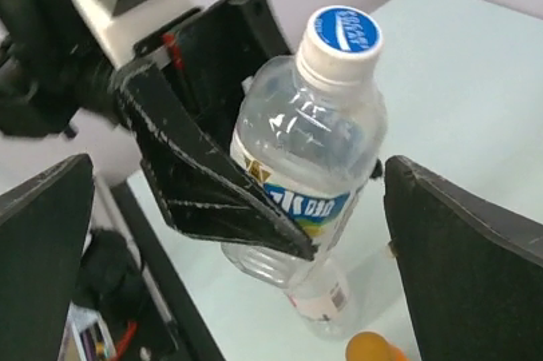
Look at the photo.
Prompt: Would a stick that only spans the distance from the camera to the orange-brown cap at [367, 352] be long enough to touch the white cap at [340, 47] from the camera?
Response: yes

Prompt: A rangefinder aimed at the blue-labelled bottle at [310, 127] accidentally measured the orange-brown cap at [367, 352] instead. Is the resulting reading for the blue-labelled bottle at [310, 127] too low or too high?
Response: too high

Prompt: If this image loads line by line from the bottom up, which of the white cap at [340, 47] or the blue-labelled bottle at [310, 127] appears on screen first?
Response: the blue-labelled bottle

